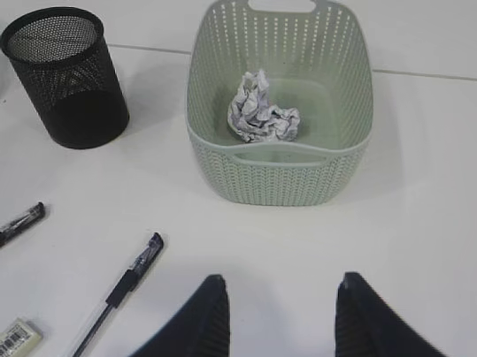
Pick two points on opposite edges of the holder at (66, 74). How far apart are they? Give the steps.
Physical size ≈ 8.0 cm
Opposite edges: (30, 99), (109, 54)
Apparent size = √((109 - 30)² + (99 - 54)²) = 91 px
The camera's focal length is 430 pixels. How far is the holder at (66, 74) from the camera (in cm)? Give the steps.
Depth = focal length · physical size / apparent size = 430 · 8.0 / 91 = 37.8 cm
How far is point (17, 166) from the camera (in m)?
0.42
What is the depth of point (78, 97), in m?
0.39
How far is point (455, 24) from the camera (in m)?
0.59
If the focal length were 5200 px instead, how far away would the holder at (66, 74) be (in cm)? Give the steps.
Depth = focal length · physical size / apparent size = 5200 · 8.0 / 91 = 457.1 cm
